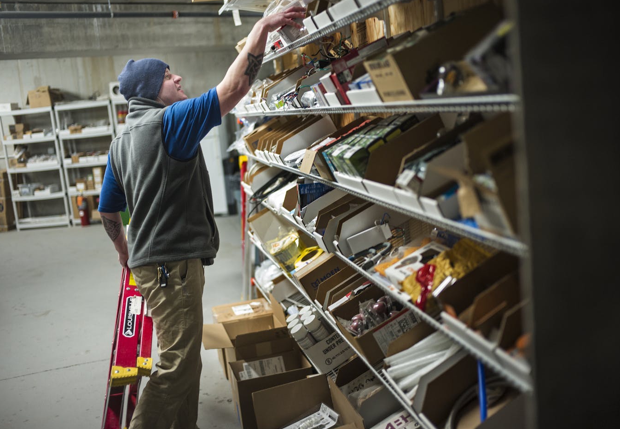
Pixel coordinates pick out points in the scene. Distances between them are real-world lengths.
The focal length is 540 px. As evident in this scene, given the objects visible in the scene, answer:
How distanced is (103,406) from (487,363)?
270 cm

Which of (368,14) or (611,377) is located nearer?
(611,377)

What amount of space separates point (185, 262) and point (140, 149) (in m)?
0.56

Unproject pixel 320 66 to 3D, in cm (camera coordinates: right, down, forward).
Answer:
(5, -79, 290)

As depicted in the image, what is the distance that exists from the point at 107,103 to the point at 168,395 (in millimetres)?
8015

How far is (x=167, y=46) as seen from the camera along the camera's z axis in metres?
7.87

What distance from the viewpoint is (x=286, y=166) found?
296cm

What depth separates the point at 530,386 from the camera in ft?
3.83

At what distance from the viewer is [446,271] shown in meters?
1.67

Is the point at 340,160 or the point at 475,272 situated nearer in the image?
the point at 475,272

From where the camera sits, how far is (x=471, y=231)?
1.29m

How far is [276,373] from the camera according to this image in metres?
2.86

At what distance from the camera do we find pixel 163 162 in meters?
2.49

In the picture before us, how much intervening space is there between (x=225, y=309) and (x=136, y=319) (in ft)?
3.86

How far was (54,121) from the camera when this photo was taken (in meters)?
9.61

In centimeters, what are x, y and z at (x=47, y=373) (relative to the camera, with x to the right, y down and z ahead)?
(-190, 115, 391)

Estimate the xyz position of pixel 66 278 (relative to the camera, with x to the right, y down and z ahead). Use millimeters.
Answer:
(-2834, 745, 6287)

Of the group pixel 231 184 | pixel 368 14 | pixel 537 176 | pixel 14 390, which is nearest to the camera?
pixel 537 176

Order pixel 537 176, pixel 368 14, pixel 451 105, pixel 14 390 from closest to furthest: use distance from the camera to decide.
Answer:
pixel 537 176 < pixel 451 105 < pixel 368 14 < pixel 14 390

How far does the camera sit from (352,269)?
265 centimetres

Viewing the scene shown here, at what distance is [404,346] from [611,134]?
111 cm

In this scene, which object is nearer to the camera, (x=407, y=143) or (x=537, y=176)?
(x=537, y=176)

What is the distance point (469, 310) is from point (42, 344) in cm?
409
